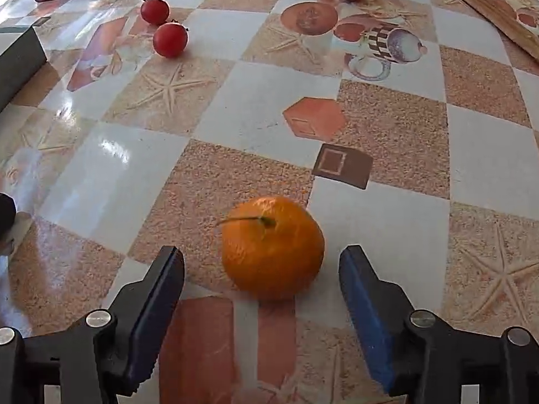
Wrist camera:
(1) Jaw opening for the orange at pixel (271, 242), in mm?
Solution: 34
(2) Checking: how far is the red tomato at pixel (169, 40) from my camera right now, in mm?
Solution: 201
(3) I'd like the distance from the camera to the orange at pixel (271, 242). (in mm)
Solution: 104
